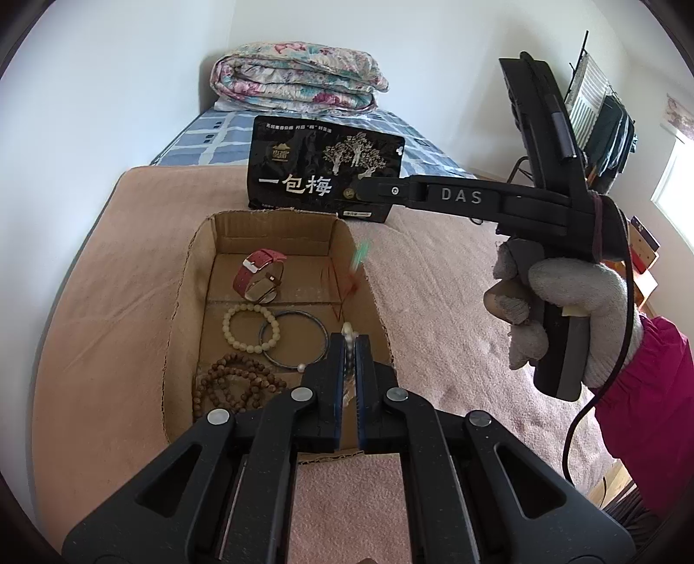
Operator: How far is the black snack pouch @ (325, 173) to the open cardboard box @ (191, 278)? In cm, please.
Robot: Close to 25.4 cm.
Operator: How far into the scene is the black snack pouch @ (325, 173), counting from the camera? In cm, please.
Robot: It's 38.9 cm away.
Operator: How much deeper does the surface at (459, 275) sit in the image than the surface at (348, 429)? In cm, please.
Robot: The gap is 18.9 cm.
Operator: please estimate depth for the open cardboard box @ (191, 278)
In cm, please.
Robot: 22.9 cm.
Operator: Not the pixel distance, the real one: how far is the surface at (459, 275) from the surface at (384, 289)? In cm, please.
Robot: Approximately 14.2 cm.
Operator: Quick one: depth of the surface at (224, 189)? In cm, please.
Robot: Roughly 42.7 cm.
